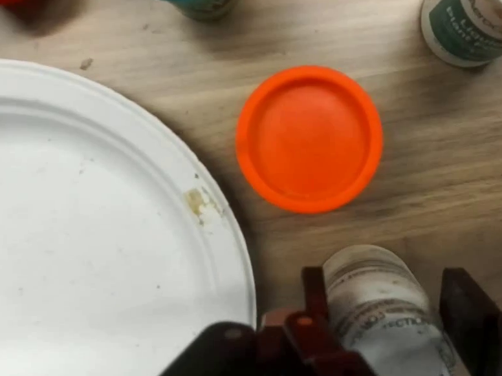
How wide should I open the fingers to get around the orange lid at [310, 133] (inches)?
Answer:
around 2.0 in
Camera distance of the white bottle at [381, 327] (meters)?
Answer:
around 0.151 m
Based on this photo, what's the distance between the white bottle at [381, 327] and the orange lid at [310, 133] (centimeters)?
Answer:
around 7.0 cm
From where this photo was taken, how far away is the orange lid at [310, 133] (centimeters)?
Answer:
around 16.6 cm
